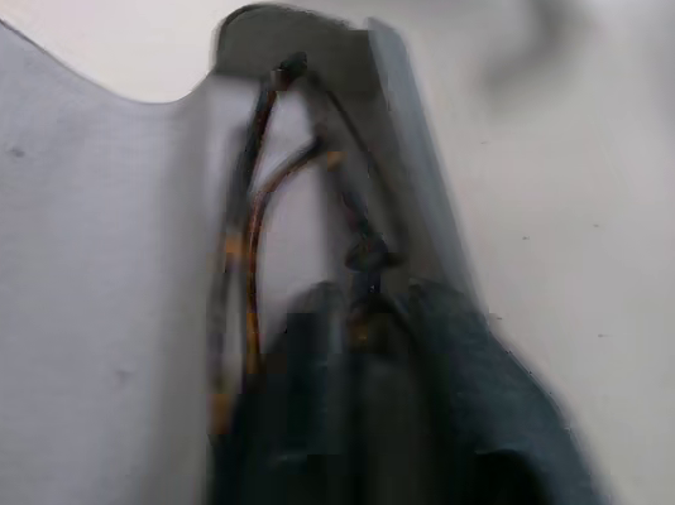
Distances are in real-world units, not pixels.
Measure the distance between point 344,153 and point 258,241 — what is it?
0.112 ft

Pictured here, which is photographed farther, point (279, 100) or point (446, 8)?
point (446, 8)

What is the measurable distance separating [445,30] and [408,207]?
0.110 metres

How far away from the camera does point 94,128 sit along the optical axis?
14.0cm

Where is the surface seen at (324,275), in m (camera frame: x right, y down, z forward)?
(-0.003, 0.005, 0.114)

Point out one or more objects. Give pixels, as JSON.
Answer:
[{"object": "glasses", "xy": [253, 215]}]

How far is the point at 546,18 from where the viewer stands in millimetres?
198

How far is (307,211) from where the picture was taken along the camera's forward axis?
0.123 metres

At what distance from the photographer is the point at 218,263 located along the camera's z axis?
113 mm

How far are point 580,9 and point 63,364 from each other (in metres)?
0.222

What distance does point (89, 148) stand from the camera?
0.134m

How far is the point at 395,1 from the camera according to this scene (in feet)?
0.645

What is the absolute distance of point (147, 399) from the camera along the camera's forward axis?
9.6 cm

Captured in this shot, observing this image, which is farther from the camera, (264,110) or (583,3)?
(583,3)

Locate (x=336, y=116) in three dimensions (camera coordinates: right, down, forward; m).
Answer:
(0.000, -0.037, 0.138)

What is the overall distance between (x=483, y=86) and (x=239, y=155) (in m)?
0.095

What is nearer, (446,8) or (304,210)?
(304,210)

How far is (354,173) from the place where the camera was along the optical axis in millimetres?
126
